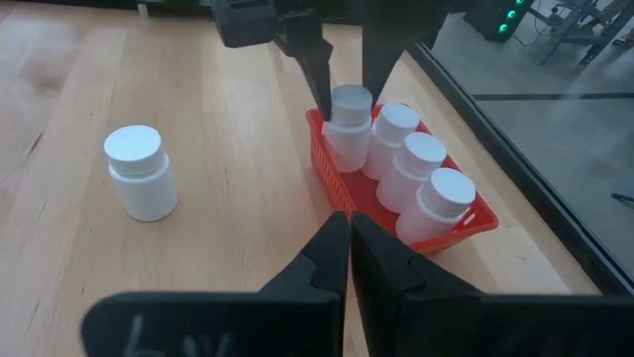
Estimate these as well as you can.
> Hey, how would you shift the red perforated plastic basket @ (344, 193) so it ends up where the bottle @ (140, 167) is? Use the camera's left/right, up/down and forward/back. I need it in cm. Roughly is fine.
left by 14 centimetres, up by 2 centimetres, back by 3 centimetres
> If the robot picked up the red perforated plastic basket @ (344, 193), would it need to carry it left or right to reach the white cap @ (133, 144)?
left
